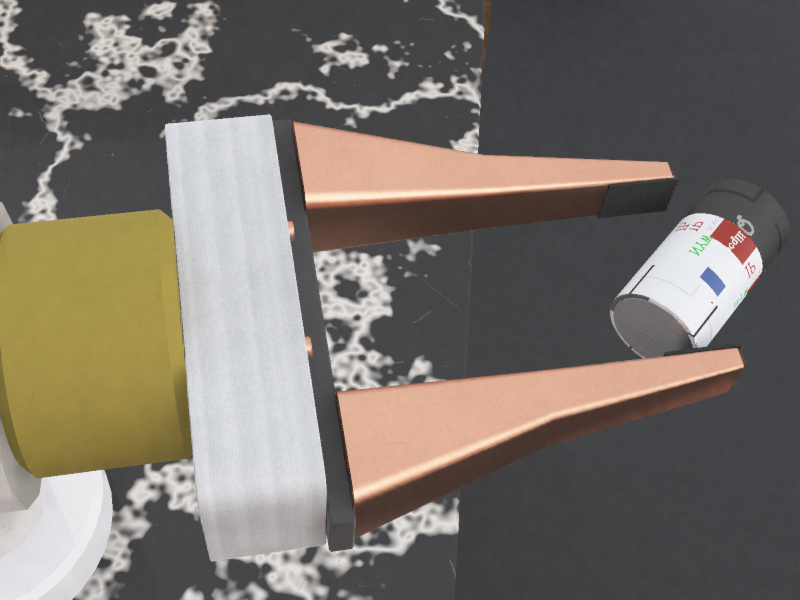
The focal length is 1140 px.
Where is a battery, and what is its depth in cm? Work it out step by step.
Location: (701, 270)
Edges: (635, 352), (768, 194)
Span in the image = √((768 − 635)² + (352 − 194)²) = 207 px
Real span ≈ 5.6 cm
Distance from the camera = focal length × real span ÷ span in the image = 1140 × 5.6 ÷ 207 = 30.8 cm
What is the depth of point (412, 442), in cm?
26.1
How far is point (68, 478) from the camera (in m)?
0.59
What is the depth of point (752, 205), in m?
0.30
